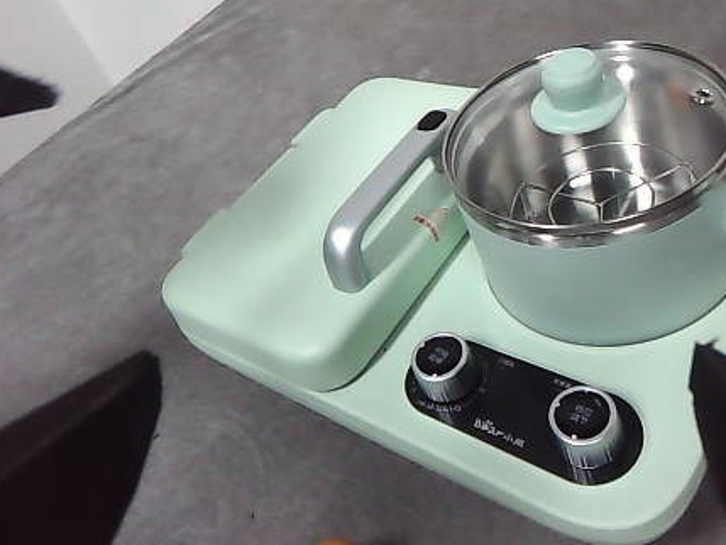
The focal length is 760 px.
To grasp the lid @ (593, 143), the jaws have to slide right.
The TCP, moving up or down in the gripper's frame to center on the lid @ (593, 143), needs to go 2.0 in down.
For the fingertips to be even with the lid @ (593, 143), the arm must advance 11.1 in.
